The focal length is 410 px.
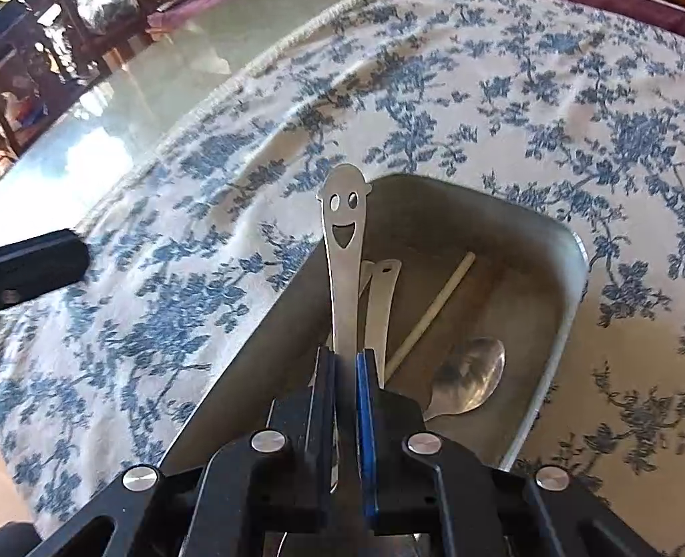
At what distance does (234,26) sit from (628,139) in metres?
0.593

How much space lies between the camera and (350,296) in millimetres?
130

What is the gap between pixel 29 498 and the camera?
0.672 feet

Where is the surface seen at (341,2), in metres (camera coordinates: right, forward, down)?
(-0.002, 0.513, -0.409)

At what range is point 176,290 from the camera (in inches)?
10.91

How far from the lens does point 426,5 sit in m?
0.449

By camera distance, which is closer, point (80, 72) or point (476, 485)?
point (476, 485)

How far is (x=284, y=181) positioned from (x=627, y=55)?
1.319ft

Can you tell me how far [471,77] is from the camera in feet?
1.123

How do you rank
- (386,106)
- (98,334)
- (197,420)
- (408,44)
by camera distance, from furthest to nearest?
(408,44) > (386,106) > (98,334) > (197,420)

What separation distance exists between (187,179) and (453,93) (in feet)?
0.829

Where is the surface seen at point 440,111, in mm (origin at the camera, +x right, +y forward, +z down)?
(82, 316, -138)

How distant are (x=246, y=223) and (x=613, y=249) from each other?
0.838ft

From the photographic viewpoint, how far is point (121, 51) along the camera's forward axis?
1.315 m

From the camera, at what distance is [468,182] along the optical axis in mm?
273

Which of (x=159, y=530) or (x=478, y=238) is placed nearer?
(x=159, y=530)

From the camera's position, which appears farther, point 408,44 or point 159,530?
point 408,44

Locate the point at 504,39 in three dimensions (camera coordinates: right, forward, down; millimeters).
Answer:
(181, 377, -265)

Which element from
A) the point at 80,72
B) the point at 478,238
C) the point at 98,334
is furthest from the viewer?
the point at 80,72

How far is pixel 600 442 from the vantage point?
6.47 inches

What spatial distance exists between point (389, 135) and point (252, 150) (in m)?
0.123

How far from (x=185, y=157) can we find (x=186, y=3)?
1.225 meters

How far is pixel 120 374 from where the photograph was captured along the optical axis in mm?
246
